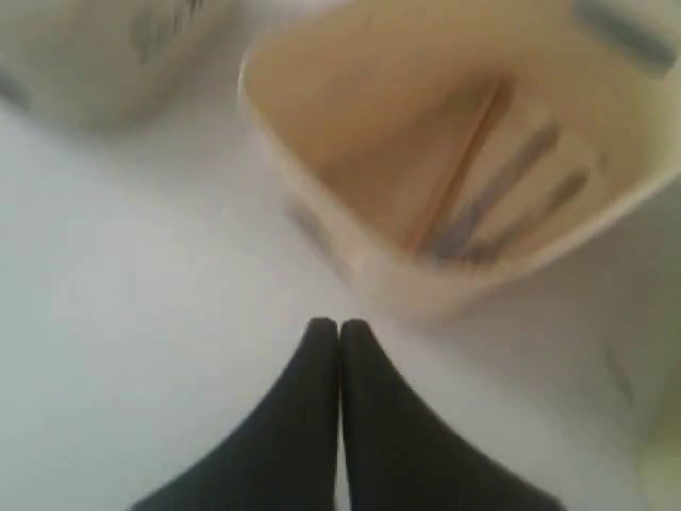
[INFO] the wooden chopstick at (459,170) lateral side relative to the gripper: right
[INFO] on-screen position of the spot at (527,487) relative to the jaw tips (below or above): below
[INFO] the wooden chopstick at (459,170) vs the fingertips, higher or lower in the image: higher
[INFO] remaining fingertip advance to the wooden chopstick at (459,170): 29.1 cm
